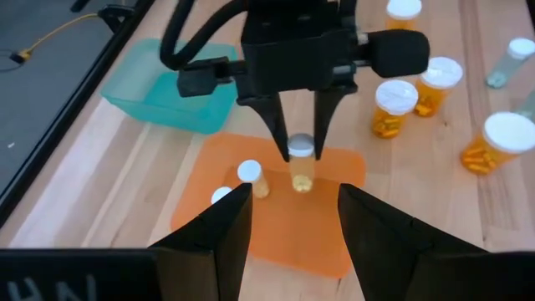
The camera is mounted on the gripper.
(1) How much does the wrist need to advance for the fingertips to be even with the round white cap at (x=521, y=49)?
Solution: 24.6 centimetres
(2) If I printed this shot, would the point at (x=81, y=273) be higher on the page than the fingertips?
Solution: no
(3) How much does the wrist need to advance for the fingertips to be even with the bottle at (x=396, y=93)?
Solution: 22.2 centimetres
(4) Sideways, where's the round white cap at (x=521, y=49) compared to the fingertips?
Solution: right: 28.7 centimetres
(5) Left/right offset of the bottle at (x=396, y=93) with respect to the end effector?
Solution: right: 13.7 centimetres
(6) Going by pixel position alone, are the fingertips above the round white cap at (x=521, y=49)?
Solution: no
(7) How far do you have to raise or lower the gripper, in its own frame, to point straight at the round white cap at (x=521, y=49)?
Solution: up: 6.2 centimetres
